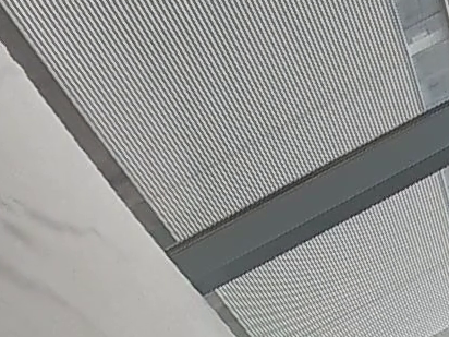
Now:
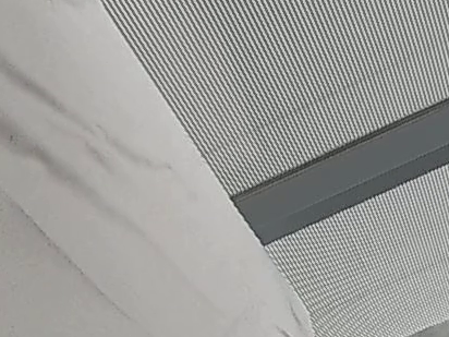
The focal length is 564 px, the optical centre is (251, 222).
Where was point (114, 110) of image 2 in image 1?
[42, 175]
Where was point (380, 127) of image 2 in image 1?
[322, 164]
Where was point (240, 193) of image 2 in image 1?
[187, 240]
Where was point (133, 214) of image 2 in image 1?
[61, 279]
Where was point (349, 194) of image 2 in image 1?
[293, 233]
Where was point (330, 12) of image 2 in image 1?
[263, 56]
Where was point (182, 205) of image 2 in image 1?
[117, 261]
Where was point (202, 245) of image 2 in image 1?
[139, 299]
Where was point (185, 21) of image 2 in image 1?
[119, 73]
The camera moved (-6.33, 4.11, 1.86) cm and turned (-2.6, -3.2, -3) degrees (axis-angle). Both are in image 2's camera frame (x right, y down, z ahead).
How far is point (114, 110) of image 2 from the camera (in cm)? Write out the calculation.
In image 1: (42, 175)
Lens distortion: too large to triangulate
Estimated depth: about 82.8 cm
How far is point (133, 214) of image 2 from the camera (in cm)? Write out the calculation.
In image 1: (61, 279)
Lens distortion: too large to triangulate
Estimated depth: about 74.1 cm
